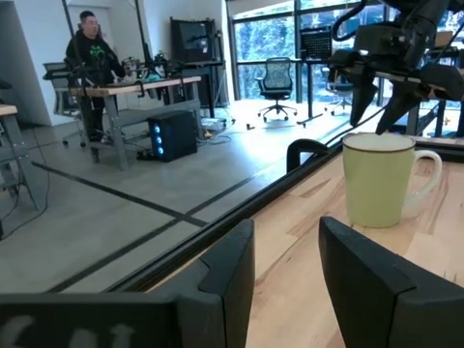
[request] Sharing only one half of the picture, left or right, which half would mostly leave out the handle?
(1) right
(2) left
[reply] 2
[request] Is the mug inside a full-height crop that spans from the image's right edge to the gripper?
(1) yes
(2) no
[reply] 1
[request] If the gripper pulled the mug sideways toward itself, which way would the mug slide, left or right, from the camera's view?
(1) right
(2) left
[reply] 2
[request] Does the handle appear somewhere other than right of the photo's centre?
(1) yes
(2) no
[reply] 2
